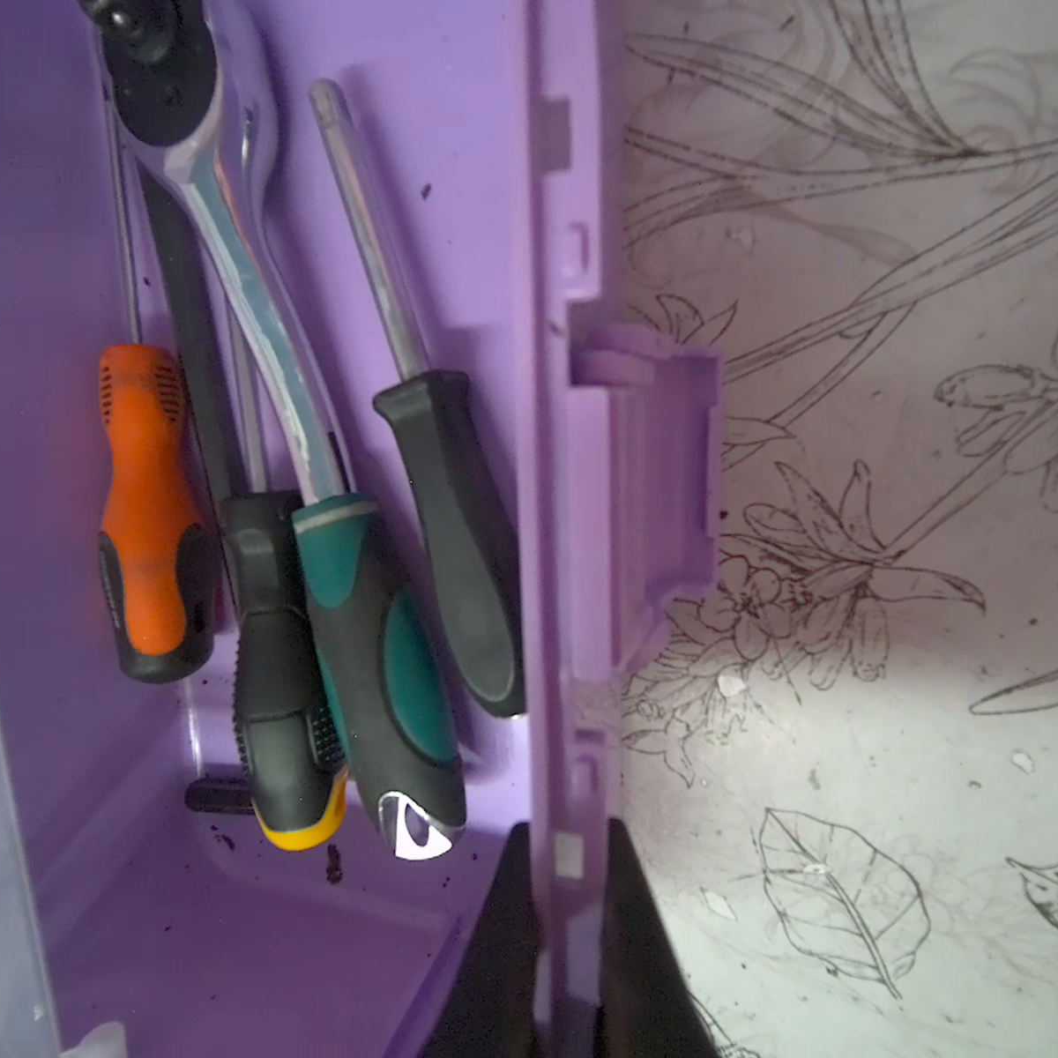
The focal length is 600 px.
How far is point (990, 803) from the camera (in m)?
0.129
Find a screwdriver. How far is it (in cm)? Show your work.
Pixel: (470, 556)
Edge pixels: (375, 410), (469, 382)
Size in the image = √((469 - 375)² + (410 - 382)²) = 98 px
True size ≈ 2.1 cm
Depth = focal length · true size / size in the image = 600 · 2.1 / 98 = 12.9 cm
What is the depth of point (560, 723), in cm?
8.2
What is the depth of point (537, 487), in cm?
7.6
